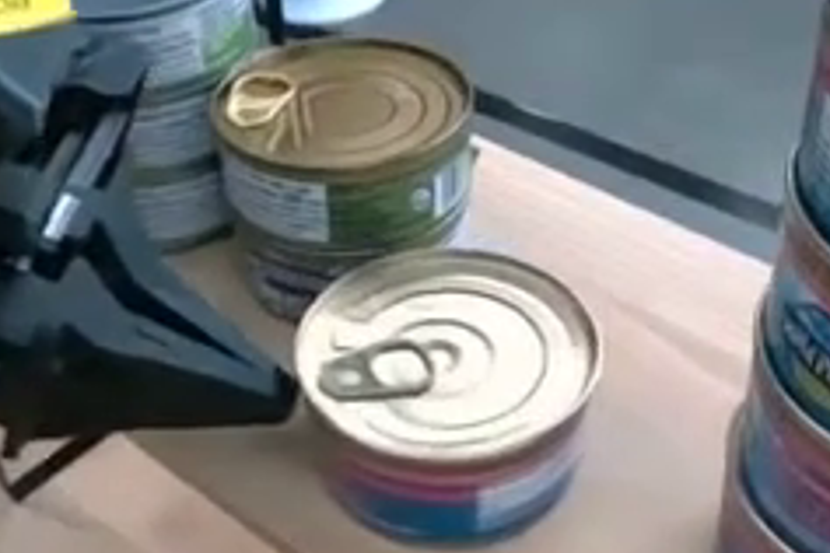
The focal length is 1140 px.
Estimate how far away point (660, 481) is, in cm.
33.9
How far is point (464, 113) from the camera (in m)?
0.363
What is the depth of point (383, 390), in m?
0.318
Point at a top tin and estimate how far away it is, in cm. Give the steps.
Location: (446, 341)
Edge pixels: (295, 358), (600, 358)
Apparent span = 600 − 295 = 305 px
True span ≈ 8.7 cm
Distance from the camera = focal length × true span ÷ apparent span = 1140 × 8.7 ÷ 305 = 32.5 cm
